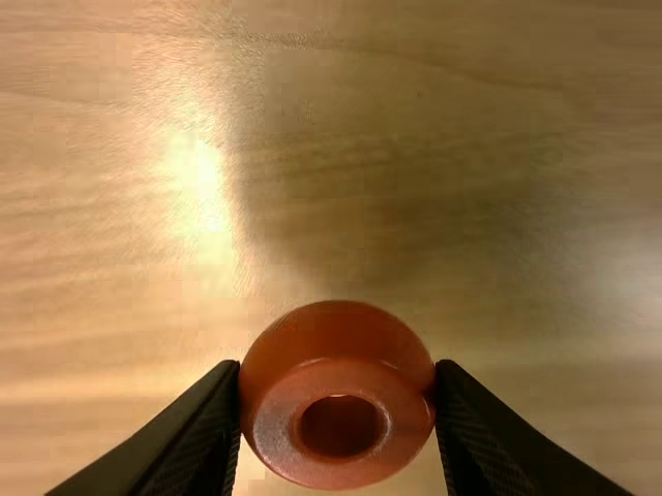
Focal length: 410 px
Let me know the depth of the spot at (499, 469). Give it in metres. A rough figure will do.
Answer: 0.06
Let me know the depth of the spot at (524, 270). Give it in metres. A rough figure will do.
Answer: 0.13
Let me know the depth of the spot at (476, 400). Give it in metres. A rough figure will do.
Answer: 0.07
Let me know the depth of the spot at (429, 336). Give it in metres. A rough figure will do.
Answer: 0.14
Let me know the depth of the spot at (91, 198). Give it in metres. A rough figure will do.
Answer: 0.11
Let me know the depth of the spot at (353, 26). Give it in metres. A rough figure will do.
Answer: 0.09
